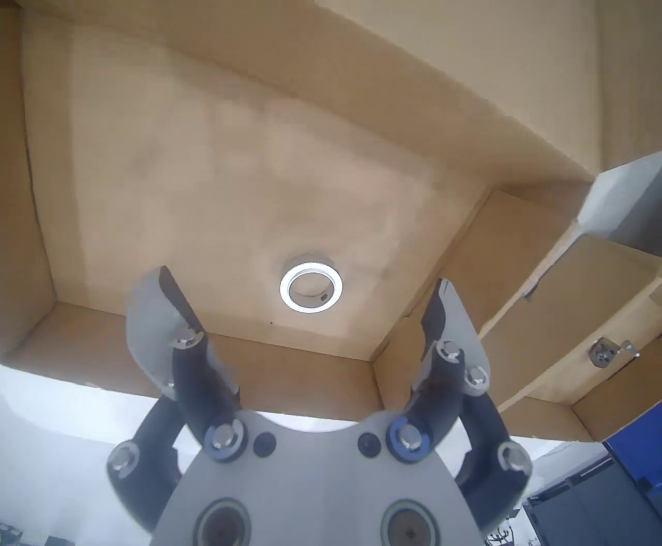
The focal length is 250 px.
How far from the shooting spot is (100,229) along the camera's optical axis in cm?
16.8

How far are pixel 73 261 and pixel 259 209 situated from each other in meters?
0.151

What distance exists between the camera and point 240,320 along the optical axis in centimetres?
22.2

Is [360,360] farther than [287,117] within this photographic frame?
Yes

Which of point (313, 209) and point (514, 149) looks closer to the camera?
point (514, 149)

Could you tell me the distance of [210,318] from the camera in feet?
0.713

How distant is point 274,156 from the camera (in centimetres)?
15.6

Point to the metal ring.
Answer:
[311, 267]

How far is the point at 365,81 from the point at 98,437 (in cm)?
48.8

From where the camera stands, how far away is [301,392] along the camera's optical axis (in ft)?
0.705

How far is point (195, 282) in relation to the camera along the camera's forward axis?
199 millimetres

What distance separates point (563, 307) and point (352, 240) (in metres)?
0.191

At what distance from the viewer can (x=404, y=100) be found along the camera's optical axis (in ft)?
0.375

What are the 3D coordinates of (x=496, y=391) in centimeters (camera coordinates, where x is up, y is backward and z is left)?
(-11.4, -22.8, -16.8)

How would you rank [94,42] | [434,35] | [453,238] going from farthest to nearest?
1. [453,238]
2. [94,42]
3. [434,35]

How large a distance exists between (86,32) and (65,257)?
0.150 meters

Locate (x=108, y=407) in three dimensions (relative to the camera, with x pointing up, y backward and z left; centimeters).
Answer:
(-15.2, -26.1, 23.9)

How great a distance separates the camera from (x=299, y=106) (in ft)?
0.469
